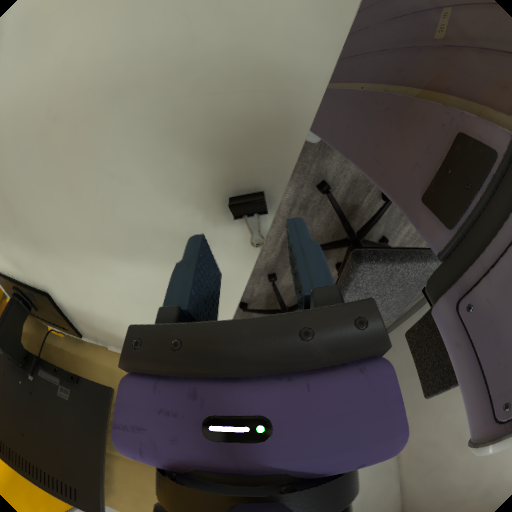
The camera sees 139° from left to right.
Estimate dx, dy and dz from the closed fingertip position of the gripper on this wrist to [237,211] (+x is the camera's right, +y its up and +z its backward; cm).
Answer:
(-1.0, 2.8, -1.6)

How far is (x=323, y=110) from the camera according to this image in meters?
0.357

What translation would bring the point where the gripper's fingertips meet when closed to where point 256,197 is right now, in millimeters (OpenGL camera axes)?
(4, 36, -10)

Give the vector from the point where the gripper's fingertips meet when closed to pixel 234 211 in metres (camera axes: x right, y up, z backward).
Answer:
(-0.012, 0.028, -0.016)

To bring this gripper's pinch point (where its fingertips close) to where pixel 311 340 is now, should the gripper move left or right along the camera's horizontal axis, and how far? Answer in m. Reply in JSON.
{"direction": "right", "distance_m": 0.020}

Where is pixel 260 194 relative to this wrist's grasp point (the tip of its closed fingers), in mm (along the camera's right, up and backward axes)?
(7, 39, -11)

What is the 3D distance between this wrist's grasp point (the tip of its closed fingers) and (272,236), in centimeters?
99.8

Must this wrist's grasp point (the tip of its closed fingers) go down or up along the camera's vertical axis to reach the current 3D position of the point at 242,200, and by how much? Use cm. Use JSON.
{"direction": "up", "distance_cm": 3.4}

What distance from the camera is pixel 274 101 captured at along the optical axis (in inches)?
4.00

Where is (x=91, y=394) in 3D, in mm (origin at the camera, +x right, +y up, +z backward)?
(-302, -255, -243)

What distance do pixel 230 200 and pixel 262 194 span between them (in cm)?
2.3

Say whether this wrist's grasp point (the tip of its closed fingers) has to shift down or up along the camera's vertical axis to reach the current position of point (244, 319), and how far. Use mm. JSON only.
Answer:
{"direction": "down", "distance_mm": 25}

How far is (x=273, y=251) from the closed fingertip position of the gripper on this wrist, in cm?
107.0

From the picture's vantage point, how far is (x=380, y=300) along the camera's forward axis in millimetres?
735

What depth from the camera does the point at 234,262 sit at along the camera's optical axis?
0.194m

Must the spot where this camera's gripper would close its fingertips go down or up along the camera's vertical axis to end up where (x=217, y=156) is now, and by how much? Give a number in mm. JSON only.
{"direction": "up", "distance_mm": 61}

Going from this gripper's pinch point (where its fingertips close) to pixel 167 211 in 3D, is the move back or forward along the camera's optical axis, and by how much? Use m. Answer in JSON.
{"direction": "forward", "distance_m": 0.022}

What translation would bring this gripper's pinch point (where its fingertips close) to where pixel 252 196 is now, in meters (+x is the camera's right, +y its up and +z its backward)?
(0.001, 0.037, -0.011)
